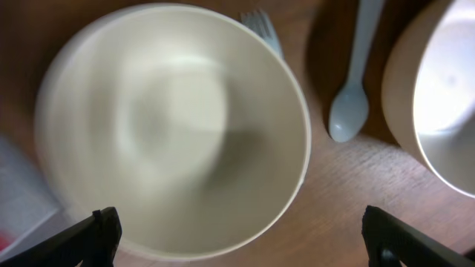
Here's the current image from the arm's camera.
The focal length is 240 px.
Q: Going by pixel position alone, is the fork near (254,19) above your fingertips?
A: Yes.
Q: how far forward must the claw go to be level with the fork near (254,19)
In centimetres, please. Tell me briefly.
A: About 15 cm, forward only.
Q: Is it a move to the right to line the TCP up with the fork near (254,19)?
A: yes
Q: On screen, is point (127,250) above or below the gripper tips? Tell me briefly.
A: Point (127,250) appears below the gripper tips in the image.
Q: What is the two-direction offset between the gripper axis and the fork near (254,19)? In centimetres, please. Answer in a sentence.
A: You'd move 2 cm to the right and 7 cm up.
